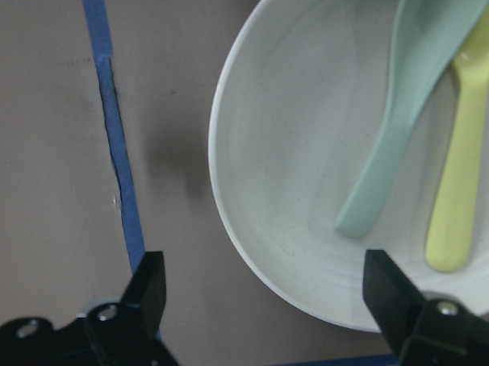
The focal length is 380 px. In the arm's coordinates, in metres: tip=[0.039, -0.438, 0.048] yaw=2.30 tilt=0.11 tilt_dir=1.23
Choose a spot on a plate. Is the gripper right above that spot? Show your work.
Plate: at (299, 101)
Spot straight below the gripper: (256, 218)
Offset right in the image ≈ 0.023 m
Offset up in the image ≈ 0.061 m
Image right, in the arm's axes = (cos(yaw), sin(yaw)) = (cos(2.30), sin(2.30)) = (-0.666, 0.746)
Image up, in the arm's axes = (-sin(yaw), cos(yaw)) = (-0.746, -0.666)
Move = offset right × image right + offset up × image up = 0.023 × (-0.666, 0.746) + 0.061 × (-0.746, -0.666) = (-0.061, -0.023) m
Goal = tip + move = (0.039, -0.438) + (-0.061, -0.023) = (-0.022, -0.461) m
Length of the move = √((-0.061)² + (-0.023)²) = 0.065 m
Lined up (within 0.02 m)? 0.065 ≥ 0.02, so no
